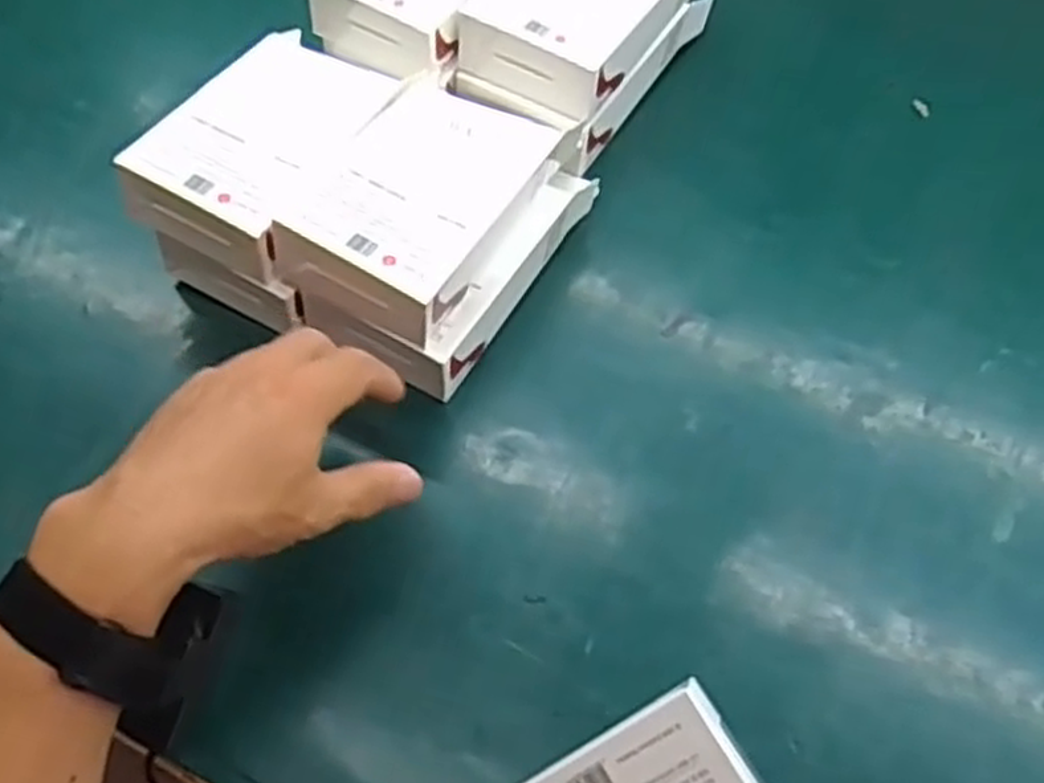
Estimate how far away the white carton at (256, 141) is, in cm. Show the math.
Edges: (300, 32), (170, 234)
Real size ≈ 13.5 cm
Size in the image = √((300 - 170)² + (234 - 32)²) = 240 px
Focal length ≈ 960 px
Depth = focal length × real size / size in the image = 960 × 13.5 / 240 = 54.0 cm
